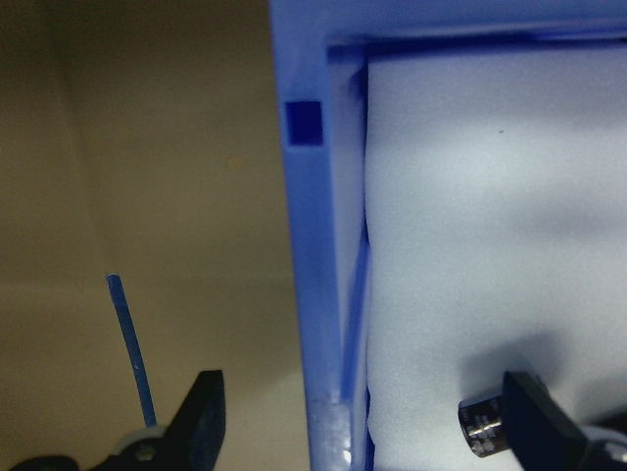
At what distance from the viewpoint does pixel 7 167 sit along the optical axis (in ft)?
0.876

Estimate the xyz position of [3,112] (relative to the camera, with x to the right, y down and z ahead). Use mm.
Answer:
(-177, -70, 254)

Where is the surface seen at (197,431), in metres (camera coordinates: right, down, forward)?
(-0.030, 0.049, 0.114)

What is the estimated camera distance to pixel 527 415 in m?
0.122

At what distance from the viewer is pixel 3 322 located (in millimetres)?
310

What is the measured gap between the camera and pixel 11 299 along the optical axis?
303 millimetres

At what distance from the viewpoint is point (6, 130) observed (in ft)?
0.847

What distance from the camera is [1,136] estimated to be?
26.0cm

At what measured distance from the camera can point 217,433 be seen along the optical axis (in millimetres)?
135

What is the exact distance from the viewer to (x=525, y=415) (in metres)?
0.124

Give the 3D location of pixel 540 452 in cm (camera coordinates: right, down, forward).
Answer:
(5.7, 5.5, 11.5)

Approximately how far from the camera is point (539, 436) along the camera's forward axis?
11.5 centimetres
